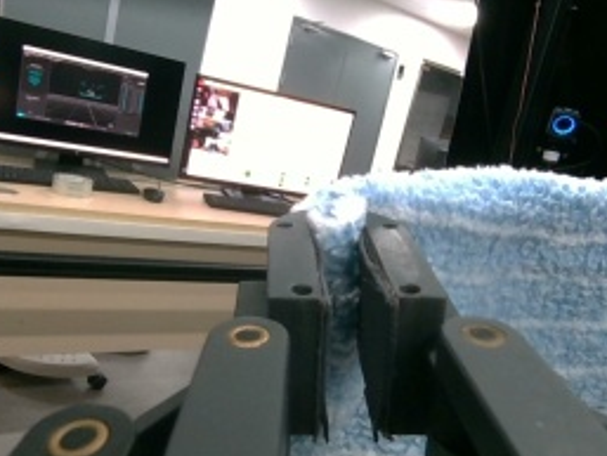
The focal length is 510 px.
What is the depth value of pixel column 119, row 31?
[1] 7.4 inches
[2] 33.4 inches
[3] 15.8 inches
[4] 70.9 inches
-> [4] 70.9 inches
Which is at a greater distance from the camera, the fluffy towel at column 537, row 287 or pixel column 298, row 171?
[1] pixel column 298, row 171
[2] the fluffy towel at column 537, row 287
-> [1] pixel column 298, row 171
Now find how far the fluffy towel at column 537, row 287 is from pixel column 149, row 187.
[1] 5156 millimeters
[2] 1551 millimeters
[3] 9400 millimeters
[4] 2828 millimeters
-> [2] 1551 millimeters
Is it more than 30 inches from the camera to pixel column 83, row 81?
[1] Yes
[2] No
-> [1] Yes
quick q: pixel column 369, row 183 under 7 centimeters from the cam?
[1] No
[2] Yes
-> [1] No
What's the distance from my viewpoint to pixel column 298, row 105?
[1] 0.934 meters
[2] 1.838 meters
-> [2] 1.838 meters
